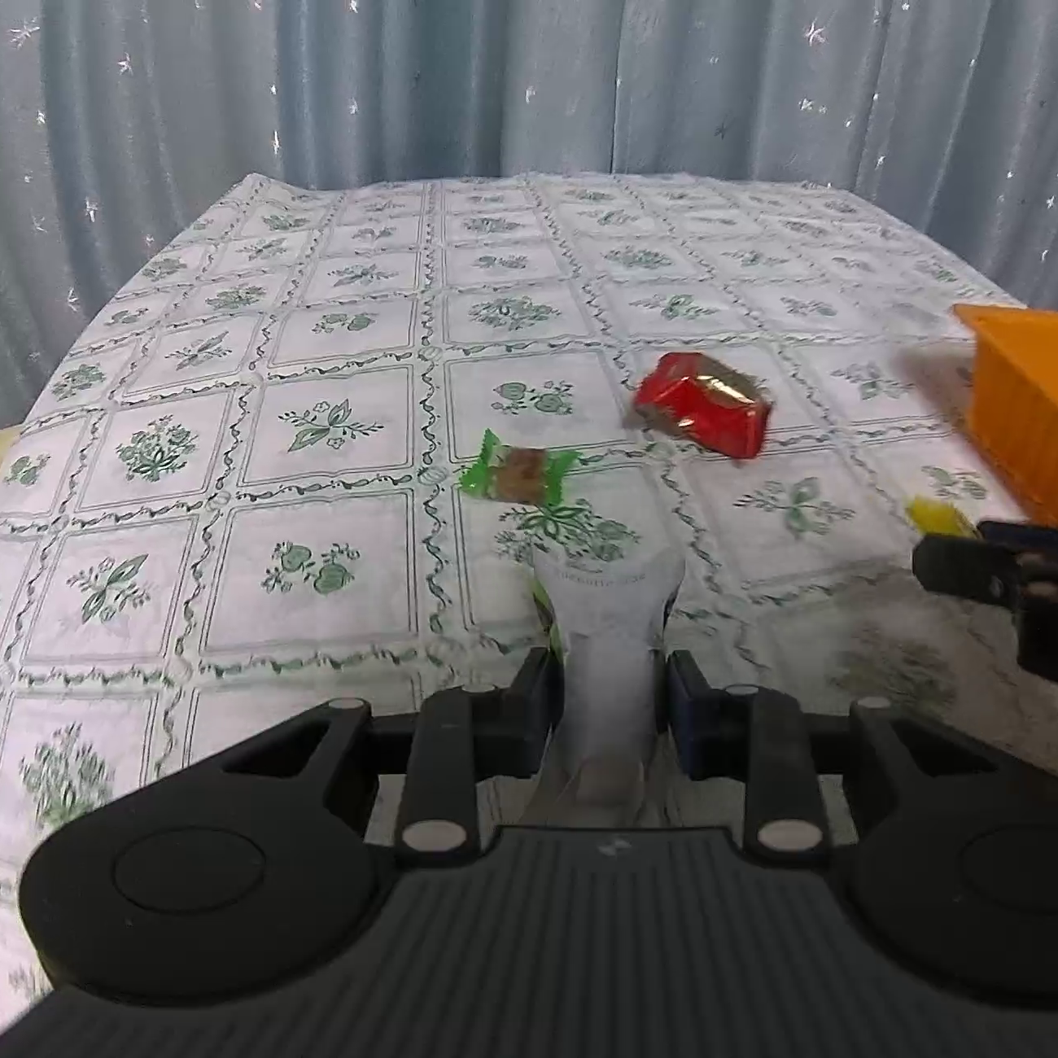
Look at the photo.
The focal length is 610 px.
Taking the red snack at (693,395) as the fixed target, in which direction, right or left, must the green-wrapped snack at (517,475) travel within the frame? right
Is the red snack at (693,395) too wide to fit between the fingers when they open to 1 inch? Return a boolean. True
